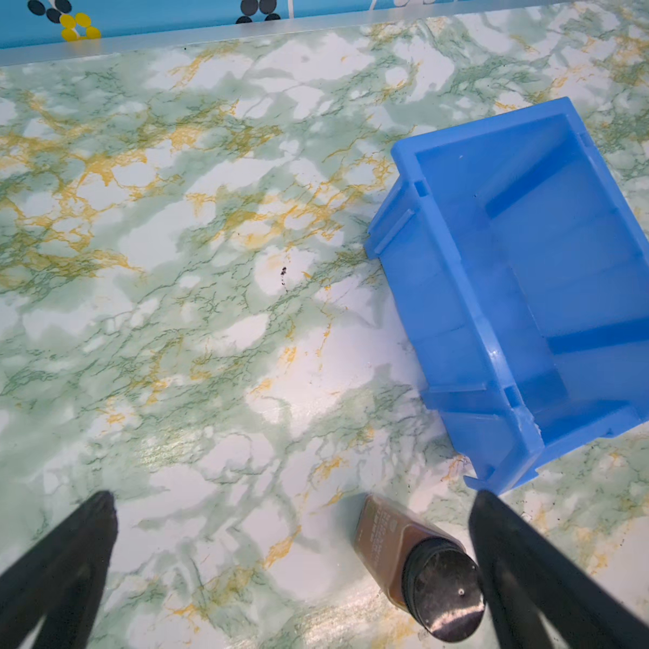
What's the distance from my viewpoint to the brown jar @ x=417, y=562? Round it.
0.20 metres
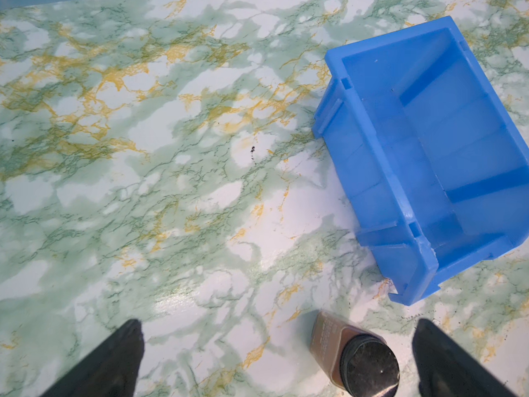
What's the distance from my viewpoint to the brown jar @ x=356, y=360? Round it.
0.21 metres
